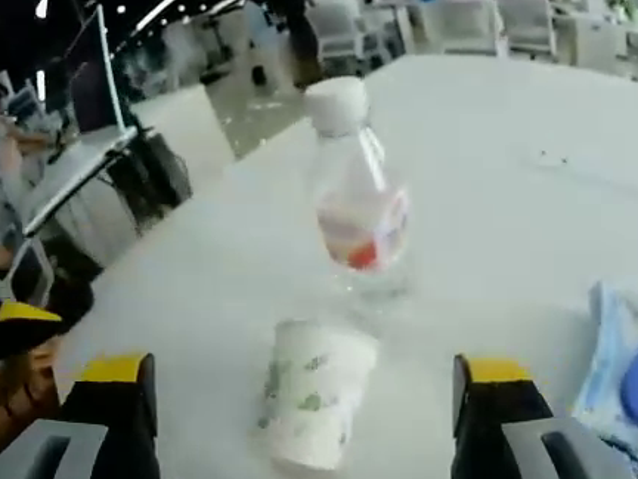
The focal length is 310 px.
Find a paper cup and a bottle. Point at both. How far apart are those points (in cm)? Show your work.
Paper cup: pixel (321, 361), depth ≈ 15.7 cm
Bottle: pixel (361, 198), depth ≈ 16.8 cm
Gap across the image ≈ 9.0 cm
Depth gap = 16.8 - 15.7 = 1.1 cm
Distance = √(gap across the image² + depth gap²) = √(9.0² + 1.1²) = 9.1 cm
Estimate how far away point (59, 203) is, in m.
0.388
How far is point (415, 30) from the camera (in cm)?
296.2
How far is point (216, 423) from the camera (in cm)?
20.0
